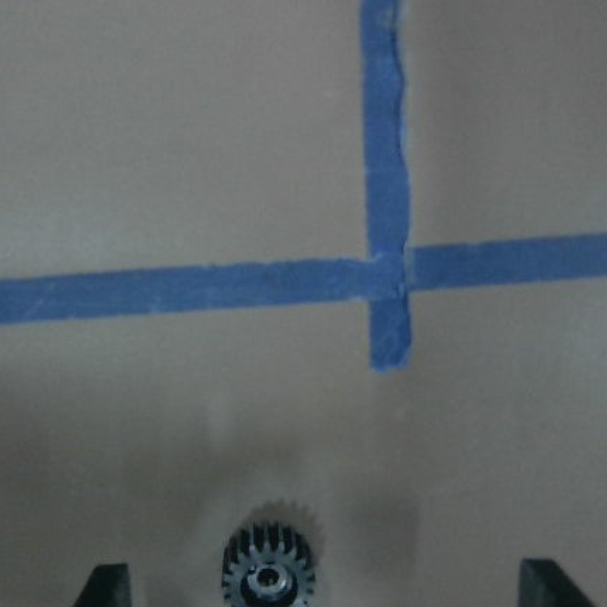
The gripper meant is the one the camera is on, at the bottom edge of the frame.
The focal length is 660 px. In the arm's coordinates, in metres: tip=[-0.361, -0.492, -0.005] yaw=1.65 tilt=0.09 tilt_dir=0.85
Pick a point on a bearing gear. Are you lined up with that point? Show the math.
Bearing gear: at (268, 562)
Going straight down, the gripper lands at: (320, 577)
Error right in the picture ≈ -0.013 m
Error up in the picture ≈ 0.006 m
Picture right, in the arm's axes = (cos(yaw), sin(yaw)) = (cos(1.65), sin(1.65)) = (-0.079, 0.997)
Picture up, in the arm's axes = (-sin(yaw), cos(yaw)) = (-0.997, -0.079)
Move = error right × picture right + error up × picture up = -0.013 × (-0.079, 0.997) + 0.006 × (-0.997, -0.079) = (-0.005, -0.013) m
New position = tip + move = (-0.361, -0.492) + (-0.005, -0.013) = (-0.366, -0.505) m
Length of the move = √((-0.005)² + (-0.013)²) = 0.014 m
Lined up (within 0.02 m)? 0.014 < 0.02, so yes
